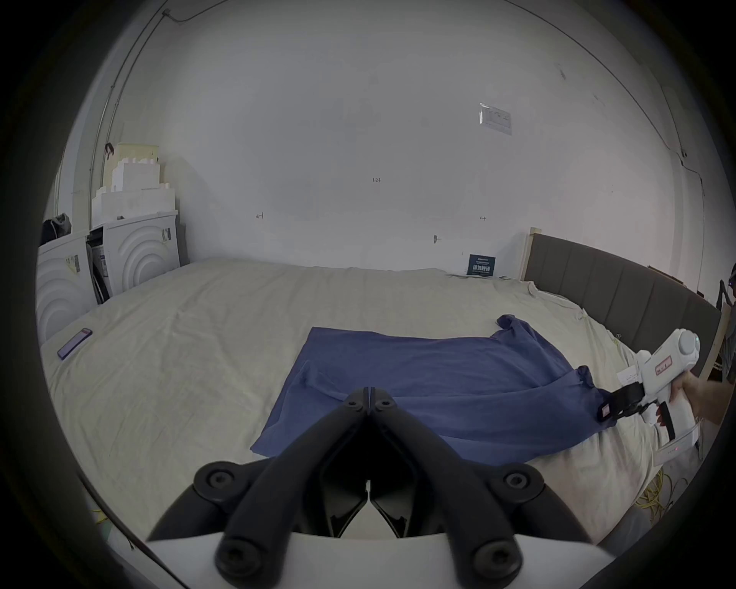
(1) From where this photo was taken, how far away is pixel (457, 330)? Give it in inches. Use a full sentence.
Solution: From where the picture was taken, pixel (457, 330) is about 21.2 in away.
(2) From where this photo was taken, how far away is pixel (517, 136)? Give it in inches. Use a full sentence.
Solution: From where the picture was taken, pixel (517, 136) is about 33.9 in away.
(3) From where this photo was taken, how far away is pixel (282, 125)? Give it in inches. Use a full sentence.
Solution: From where the picture was taken, pixel (282, 125) is about 35.0 in away.
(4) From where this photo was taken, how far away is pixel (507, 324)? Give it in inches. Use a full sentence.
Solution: From where the picture was taken, pixel (507, 324) is about 20.3 in away.
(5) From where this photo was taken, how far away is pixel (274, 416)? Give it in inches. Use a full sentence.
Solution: From where the picture was taken, pixel (274, 416) is about 10.6 in away.
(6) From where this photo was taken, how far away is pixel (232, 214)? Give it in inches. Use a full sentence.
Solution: From where the picture was taken, pixel (232, 214) is about 42.0 in away.
